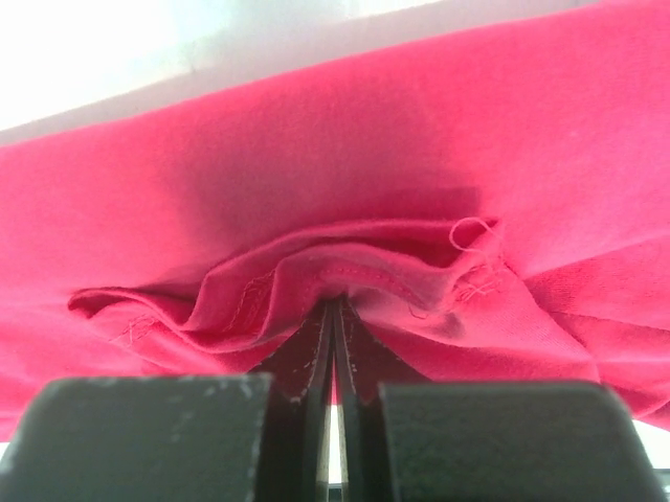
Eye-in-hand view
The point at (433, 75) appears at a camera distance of 11.3cm.
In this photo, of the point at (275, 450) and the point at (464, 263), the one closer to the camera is the point at (275, 450).
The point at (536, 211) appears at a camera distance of 13.4cm.
